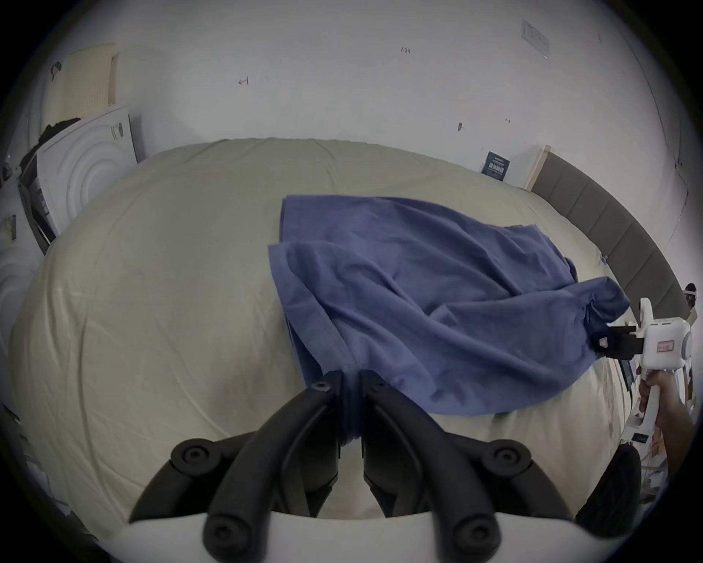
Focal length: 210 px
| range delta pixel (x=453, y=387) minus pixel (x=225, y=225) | -0.080 m |
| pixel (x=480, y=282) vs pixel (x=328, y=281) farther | pixel (x=480, y=282) |
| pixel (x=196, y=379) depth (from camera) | 0.116 m |
